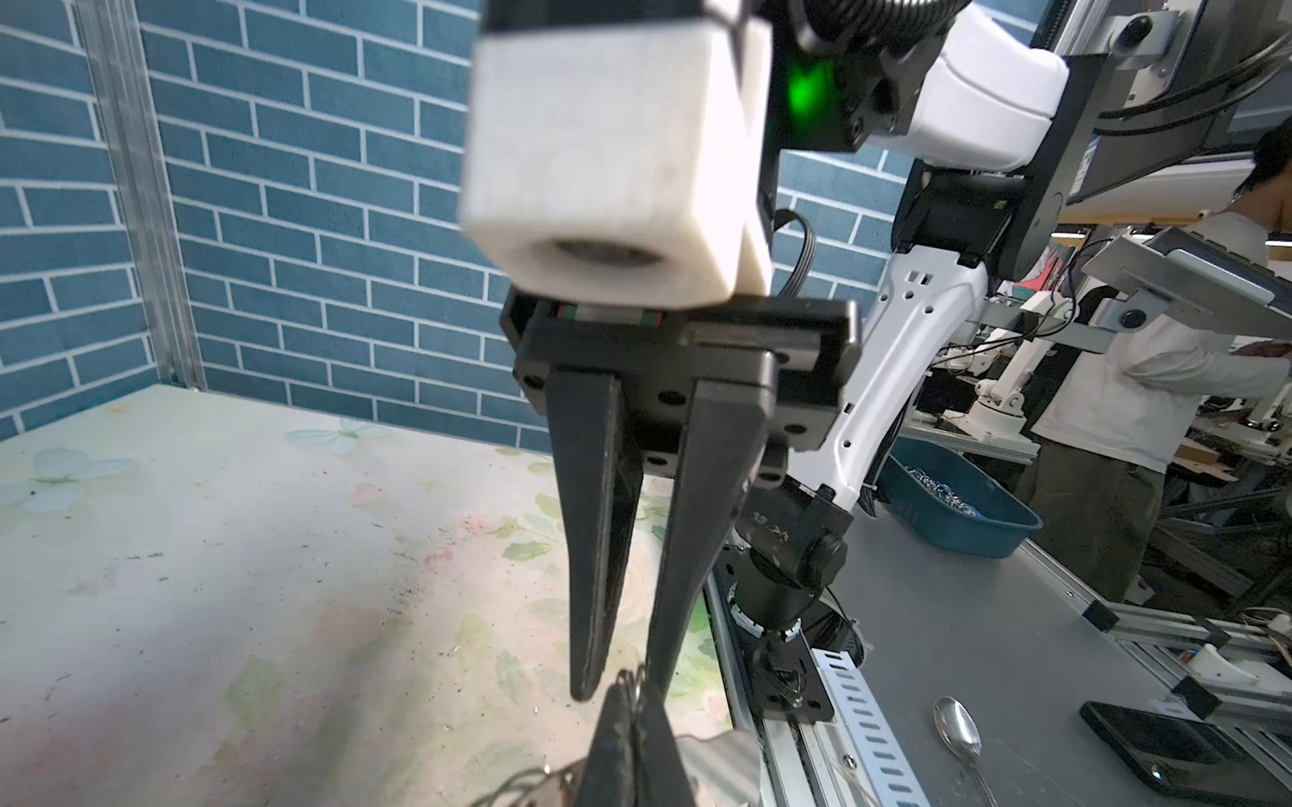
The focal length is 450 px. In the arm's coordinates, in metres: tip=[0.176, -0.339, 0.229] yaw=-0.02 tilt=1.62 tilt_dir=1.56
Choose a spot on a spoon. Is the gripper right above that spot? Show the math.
Spoon: at (957, 727)
Spot straight below the gripper: below the picture
Gap right in the picture ~ 0.317 m
Gap up in the picture ~ 0.179 m
Picture right, in the arm's axes = (cos(yaw), sin(yaw)) = (cos(-0.02), sin(-0.02)) = (1.000, -0.020)
Picture up, in the arm's axes = (-sin(yaw), cos(yaw)) = (0.020, 1.000)
Move = gap right * picture right + gap up * picture up = 0.317 * (1.000, -0.020) + 0.179 * (0.020, 1.000) = (0.321, 0.173) m
Target = tip + move = (0.176, -0.339) + (0.321, 0.173) = (0.497, -0.166) m
Distance to move = sqrt(0.321**2 + 0.173**2) = 0.365 m
Lined up (within 0.02 m)? 0.365 >= 0.02, so no
